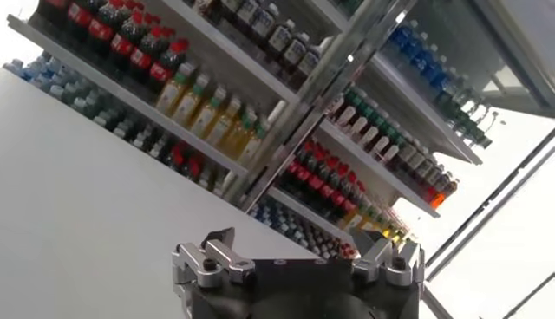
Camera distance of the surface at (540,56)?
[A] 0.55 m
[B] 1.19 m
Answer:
B
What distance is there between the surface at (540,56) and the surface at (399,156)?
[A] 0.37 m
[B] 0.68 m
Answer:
B
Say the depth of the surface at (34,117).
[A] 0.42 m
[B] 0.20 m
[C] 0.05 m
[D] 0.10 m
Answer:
A
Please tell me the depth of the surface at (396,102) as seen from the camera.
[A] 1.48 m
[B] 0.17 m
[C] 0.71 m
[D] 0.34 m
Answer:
A
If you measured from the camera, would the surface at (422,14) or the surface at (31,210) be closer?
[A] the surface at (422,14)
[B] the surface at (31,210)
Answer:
B
